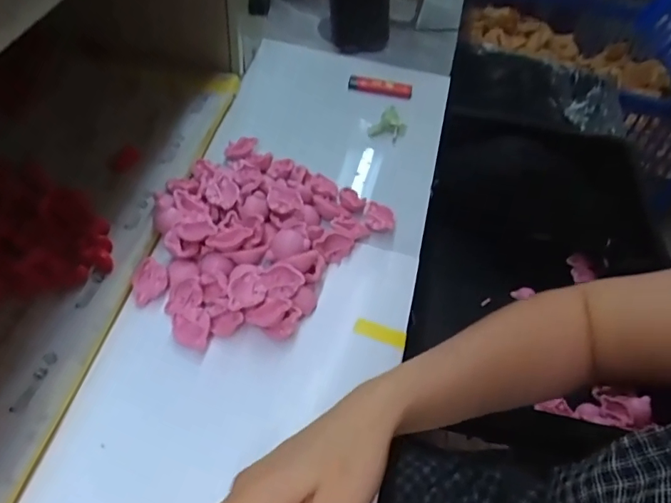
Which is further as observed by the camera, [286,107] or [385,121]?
[286,107]

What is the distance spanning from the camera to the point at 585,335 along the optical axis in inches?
13.79

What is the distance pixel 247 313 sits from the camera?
382 millimetres

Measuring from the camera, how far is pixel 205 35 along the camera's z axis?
1.854 ft

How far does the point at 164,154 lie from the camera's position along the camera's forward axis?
49.7cm

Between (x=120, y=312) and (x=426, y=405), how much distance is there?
24.3cm

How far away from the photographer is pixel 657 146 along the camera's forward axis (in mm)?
1449

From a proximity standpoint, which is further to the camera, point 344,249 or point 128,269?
point 344,249

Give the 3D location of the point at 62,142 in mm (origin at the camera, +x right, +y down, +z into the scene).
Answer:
(-282, -112, 518)

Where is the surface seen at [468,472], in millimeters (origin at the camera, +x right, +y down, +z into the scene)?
(119, 196, 446)

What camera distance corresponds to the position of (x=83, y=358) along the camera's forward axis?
356 millimetres

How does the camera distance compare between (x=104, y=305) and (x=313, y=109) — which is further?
(x=313, y=109)

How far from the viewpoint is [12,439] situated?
31.2 centimetres

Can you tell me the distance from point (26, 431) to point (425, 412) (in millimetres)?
251

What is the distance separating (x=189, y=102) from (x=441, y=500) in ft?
1.541

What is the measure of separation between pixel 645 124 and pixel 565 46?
1.999ft

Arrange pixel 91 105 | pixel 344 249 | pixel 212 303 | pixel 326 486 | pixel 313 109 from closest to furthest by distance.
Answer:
pixel 326 486, pixel 212 303, pixel 344 249, pixel 91 105, pixel 313 109

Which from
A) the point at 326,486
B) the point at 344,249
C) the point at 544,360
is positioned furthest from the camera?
the point at 344,249

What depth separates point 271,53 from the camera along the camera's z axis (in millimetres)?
679

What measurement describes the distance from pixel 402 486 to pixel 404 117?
0.393m

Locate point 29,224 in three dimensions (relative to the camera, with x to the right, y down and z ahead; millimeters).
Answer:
(-247, -22, 405)

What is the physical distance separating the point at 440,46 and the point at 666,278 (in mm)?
541

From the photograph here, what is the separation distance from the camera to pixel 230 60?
1.982 feet
